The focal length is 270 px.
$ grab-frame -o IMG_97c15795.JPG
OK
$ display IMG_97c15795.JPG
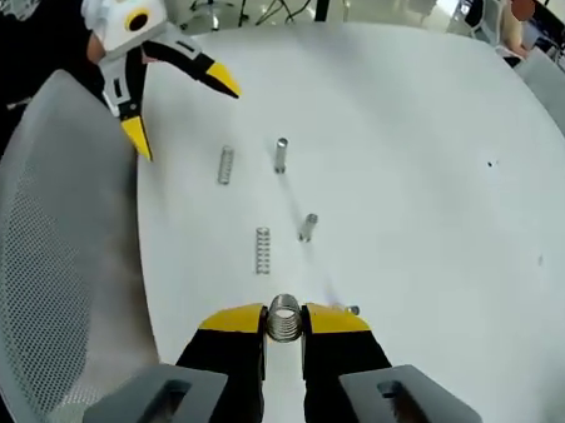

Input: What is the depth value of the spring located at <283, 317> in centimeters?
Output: Approximately 10.8 cm
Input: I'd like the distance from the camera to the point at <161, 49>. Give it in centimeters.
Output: Approximately 24.1 cm
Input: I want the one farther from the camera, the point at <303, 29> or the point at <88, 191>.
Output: The point at <303, 29>
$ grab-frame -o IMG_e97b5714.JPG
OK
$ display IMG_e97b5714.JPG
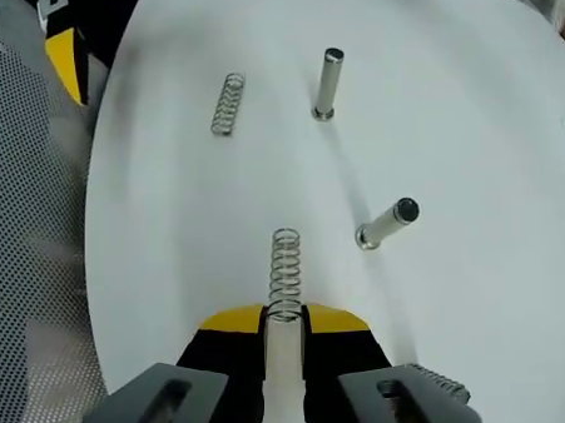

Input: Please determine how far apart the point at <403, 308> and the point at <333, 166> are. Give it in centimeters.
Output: Approximately 10.4 cm
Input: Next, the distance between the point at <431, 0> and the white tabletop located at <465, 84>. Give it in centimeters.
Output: Approximately 21.3 cm
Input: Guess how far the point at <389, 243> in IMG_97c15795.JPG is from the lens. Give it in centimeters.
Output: Approximately 31.2 cm
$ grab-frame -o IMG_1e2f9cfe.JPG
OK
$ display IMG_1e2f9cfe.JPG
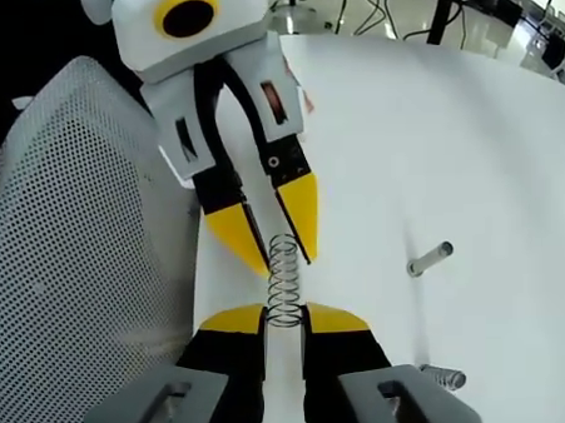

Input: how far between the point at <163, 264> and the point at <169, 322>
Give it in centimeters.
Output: Approximately 5.4 cm
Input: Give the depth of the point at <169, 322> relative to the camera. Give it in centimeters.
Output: Approximately 21.0 cm
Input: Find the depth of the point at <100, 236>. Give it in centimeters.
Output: Approximately 16.8 cm
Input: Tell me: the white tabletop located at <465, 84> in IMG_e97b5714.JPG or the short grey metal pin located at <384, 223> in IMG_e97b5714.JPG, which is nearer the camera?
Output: The short grey metal pin
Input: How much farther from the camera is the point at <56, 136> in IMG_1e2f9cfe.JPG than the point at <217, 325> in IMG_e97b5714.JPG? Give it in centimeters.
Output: 4.0 cm
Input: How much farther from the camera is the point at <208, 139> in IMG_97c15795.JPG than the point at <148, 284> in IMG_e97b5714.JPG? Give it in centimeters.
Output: 21.2 cm
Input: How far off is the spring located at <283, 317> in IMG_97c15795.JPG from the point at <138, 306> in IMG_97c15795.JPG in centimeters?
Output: Approximately 23.9 cm
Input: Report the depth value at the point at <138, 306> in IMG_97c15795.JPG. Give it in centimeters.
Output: Approximately 26.5 cm
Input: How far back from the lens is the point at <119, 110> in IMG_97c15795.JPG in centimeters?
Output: Approximately 21.4 cm
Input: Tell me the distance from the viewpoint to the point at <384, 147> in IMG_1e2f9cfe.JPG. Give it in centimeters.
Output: Approximately 27.7 cm
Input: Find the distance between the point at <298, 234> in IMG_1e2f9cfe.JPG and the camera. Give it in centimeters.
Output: Approximately 14.1 cm
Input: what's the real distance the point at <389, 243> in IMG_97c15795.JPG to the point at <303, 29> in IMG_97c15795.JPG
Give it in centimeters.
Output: Approximately 51.4 cm
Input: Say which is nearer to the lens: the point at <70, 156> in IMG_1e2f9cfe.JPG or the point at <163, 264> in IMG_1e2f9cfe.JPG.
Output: The point at <70, 156> in IMG_1e2f9cfe.JPG
